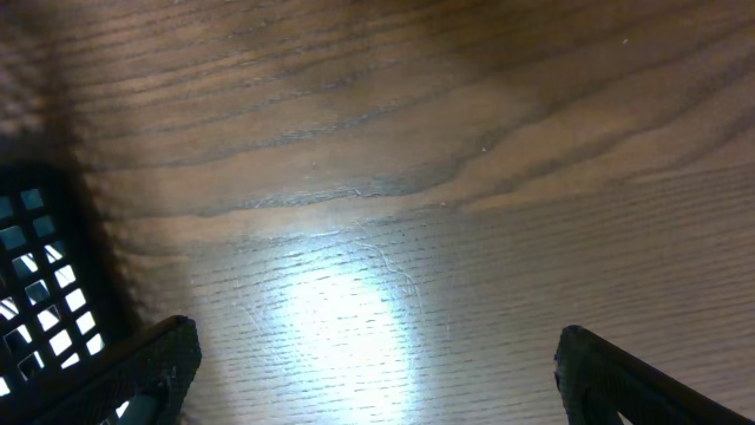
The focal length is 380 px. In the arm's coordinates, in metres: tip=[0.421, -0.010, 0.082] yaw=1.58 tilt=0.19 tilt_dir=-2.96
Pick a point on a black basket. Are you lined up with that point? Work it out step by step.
Black basket: at (61, 313)
Going straight down, the gripper lands at: (381, 235)
Offset right in the image ≈ -0.140 m
Offset up in the image ≈ -0.029 m
Image right, in the arm's axes = (cos(yaw), sin(yaw)) = (cos(1.58), sin(1.58)) = (-0.009, 1.000)
Image up, in the arm's axes = (-sin(yaw), cos(yaw)) = (-1.000, -0.009)
Move = offset right × image right + offset up × image up = -0.140 × (-0.009, 1.000) + (-0.029) × (-1.000, -0.009) = (0.030, -0.140) m
Goal = tip + move = (0.421, -0.010) + (0.030, -0.140) = (0.451, -0.150) m
Distance to move = √(0.030² + (-0.140)²) = 0.143 m
Lined up (within 0.02 m)? 0.143 ≥ 0.02, so no
